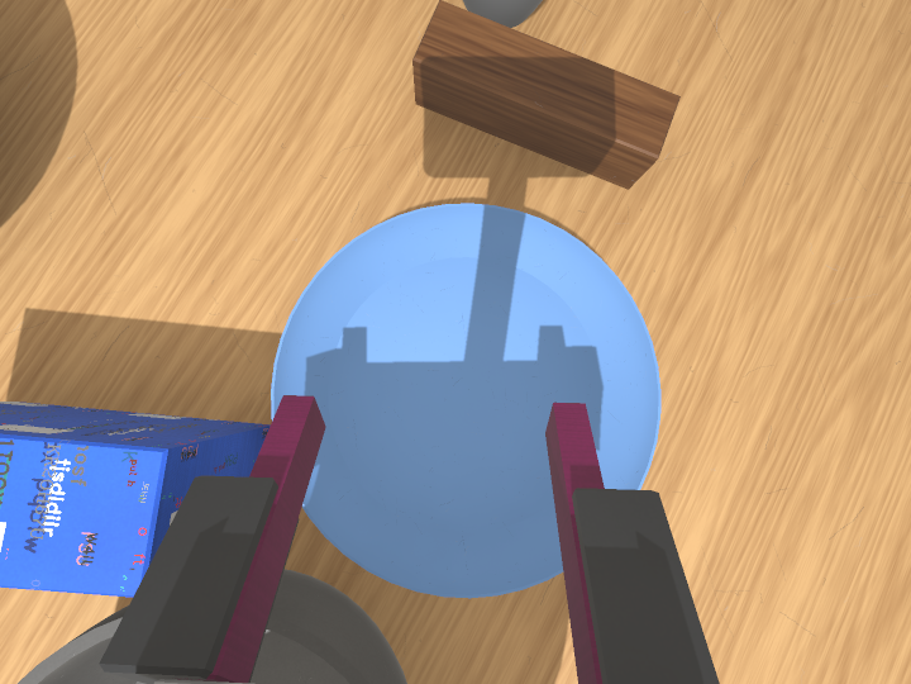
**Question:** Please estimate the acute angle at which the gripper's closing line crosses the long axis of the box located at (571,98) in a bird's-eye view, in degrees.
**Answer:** 20 deg

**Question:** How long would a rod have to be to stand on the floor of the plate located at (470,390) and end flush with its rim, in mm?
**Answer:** 17 millimetres

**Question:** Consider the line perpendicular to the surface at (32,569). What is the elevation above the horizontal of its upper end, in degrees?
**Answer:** 90 deg

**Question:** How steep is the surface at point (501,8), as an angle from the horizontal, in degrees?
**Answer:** 76 deg

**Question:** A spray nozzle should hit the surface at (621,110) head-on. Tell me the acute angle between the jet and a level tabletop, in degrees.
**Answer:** 90 deg

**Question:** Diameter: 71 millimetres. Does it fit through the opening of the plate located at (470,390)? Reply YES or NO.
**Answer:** YES

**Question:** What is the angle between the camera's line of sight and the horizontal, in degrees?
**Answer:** 83 deg

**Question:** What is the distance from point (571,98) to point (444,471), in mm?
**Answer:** 155 millimetres

